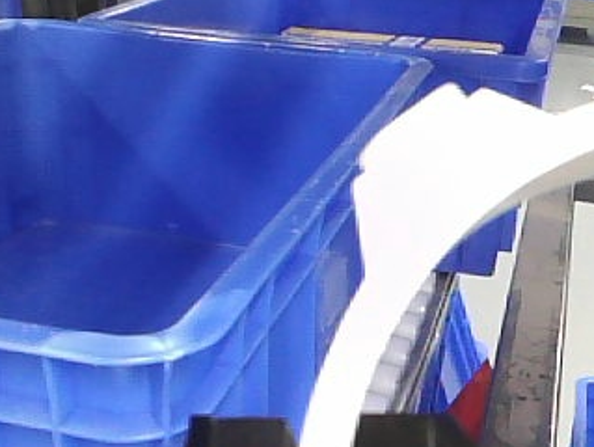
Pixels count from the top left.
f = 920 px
### What's the additional depth of pixel (2, 0) compared with the open blue bin at (174, 330)? No need to be exact.
Around 0.74m.

### Kindly provide the distance between pixel (194, 328) and pixel (2, 0). No need to be exact.
Around 0.83m.

### How far away from the viewer does pixel (21, 364) sit? No need to be exact.
Around 0.26m.

### Along the viewing direction, how far away is pixel (526, 336)? No need to be exact.
Around 0.56m.

### How far from the camera would you say pixel (194, 328) is? No need to be exact.
Around 0.26m.

### please estimate depth for pixel (148, 79)
No need to be exact.
Around 0.68m.

### What's the z-distance of pixel (155, 36) from the camera? No need to be exact.
Around 0.67m.

### Kindly provide the distance between the open blue bin at (174, 330) and pixel (526, 336). No need to be exact.
Around 0.35m.

